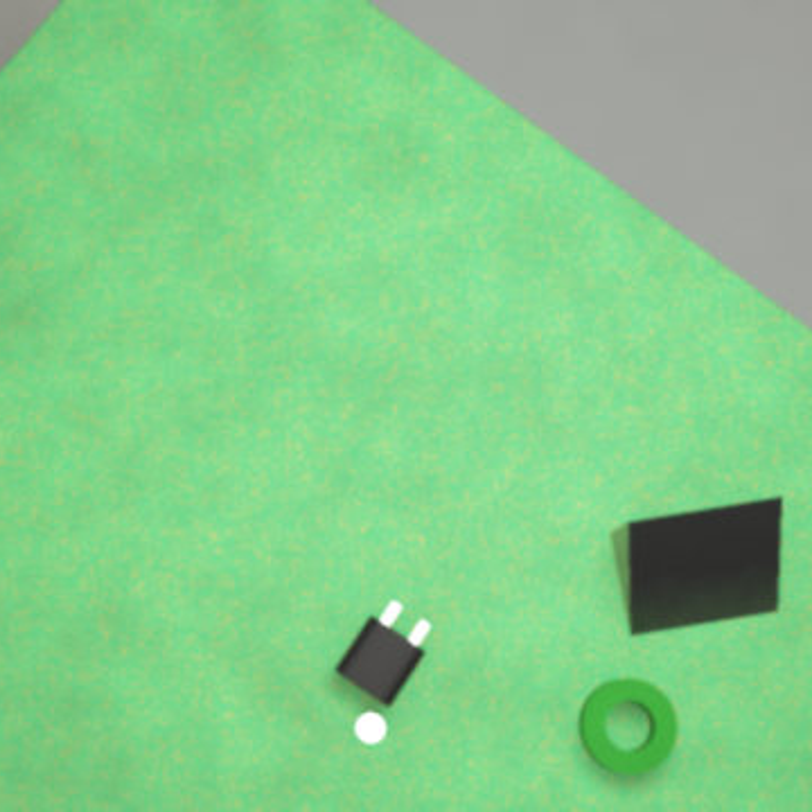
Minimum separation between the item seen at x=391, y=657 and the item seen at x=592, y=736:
4.3in
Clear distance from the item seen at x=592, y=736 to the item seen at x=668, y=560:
1.1in
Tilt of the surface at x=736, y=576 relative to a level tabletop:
43 deg
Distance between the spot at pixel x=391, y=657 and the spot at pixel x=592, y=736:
5.4in
